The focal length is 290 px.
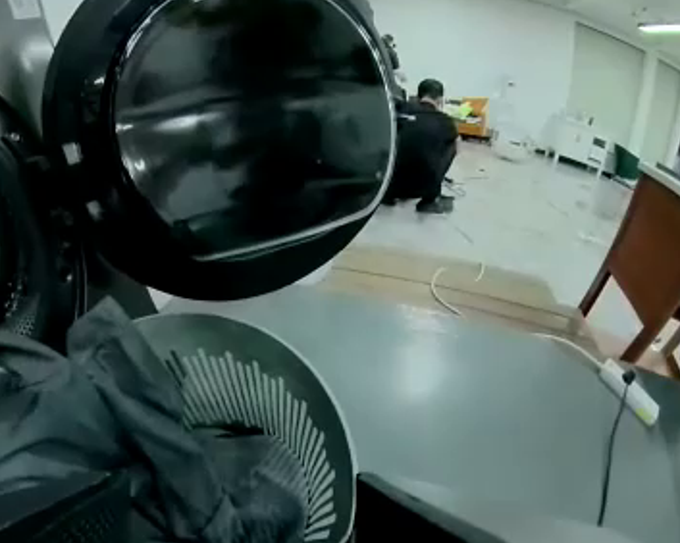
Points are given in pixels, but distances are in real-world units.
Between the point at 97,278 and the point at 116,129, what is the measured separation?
0.687 feet

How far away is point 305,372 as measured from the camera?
0.846 ft

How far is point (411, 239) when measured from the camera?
5.899 ft

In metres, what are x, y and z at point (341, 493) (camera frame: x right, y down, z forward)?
(0.013, 0.174, 0.195)

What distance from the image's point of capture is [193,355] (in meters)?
0.33

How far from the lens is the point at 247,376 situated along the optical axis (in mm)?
337

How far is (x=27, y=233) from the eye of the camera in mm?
211

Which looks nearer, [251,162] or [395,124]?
[251,162]

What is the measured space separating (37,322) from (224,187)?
0.920 feet

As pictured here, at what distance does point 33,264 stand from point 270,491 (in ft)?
1.41

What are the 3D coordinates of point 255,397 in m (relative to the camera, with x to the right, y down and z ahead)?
(-0.108, 0.169, 0.356)

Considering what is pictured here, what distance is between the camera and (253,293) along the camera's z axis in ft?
1.45

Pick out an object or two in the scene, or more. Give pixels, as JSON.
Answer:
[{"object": "garment", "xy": [130, 426]}]

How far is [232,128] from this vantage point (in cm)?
28.3

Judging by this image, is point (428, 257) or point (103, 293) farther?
point (428, 257)

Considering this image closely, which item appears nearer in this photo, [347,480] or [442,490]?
[347,480]

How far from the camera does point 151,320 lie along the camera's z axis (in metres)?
0.29

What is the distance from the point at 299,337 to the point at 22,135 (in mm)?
629
